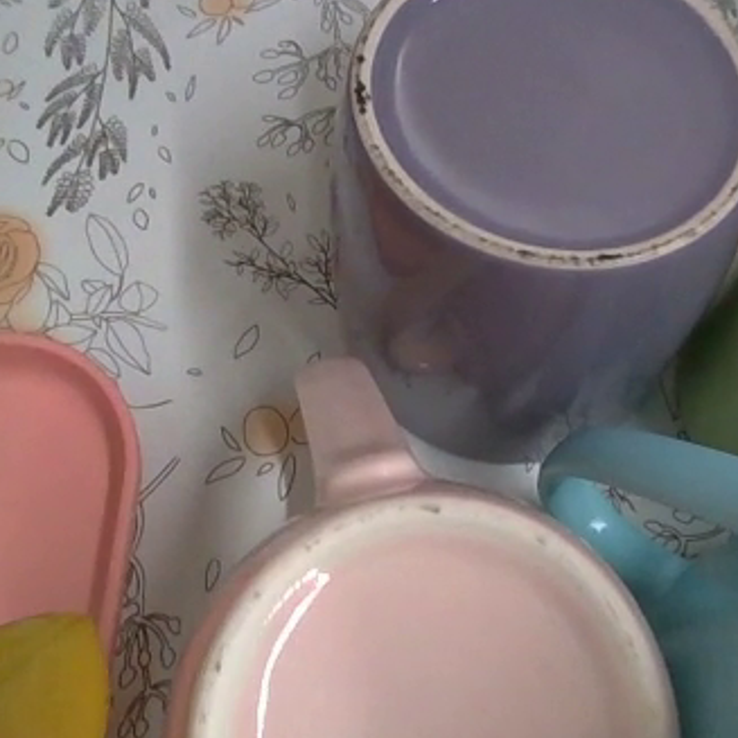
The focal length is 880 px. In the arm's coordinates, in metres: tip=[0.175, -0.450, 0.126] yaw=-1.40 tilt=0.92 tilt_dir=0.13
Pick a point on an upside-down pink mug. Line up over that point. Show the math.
Upside-down pink mug: at (423, 691)
Spot straight below the gripper: (455, 656)
Gap right in the image ≈ -0.004 m
Gap up in the image ≈ -0.003 m
Image right, in the arm's axes = (cos(yaw), sin(yaw)) = (cos(-1.40), sin(-1.40)) = (0.170, -0.985)
Image up, in the arm's axes = (-sin(yaw), cos(yaw)) = (0.985, 0.170)
Move = gap right * image right + gap up * image up = -0.004 * (0.170, -0.985) + (-0.003) * (0.985, 0.170) = (-0.004, 0.003) m
Target = tip + move = (0.175, -0.450) + (-0.004, 0.003) = (0.171, -0.447) m
Length of the move = sqrt((-0.004)^2 + 0.003^2) = 0.005 m
Lined up before the move (within 0.02 m)? 0.005 < 0.02, so yes
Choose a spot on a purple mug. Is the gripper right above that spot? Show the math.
Purple mug: at (547, 125)
Spot straight below the gripper: (455, 656)
Gap right in the image ≈ 0.018 m
Gap up in the image ≈ 0.087 m
Image right, in the arm's axes = (cos(yaw), sin(yaw)) = (cos(-1.40), sin(-1.40)) = (0.170, -0.985)
Image up, in the arm's axes = (-sin(yaw), cos(yaw)) = (0.985, 0.170)
Move = gap right * image right + gap up * image up = 0.018 * (0.170, -0.985) + 0.087 * (0.985, 0.170) = (0.089, -0.003) m
Target = tip + move = (0.175, -0.450) + (0.089, -0.003) = (0.264, -0.453) m
Length of the move = sqrt(0.089^2 + (-0.003)^2) = 0.089 m
Lined up (within 0.02 m)? 0.089 >= 0.02, so no
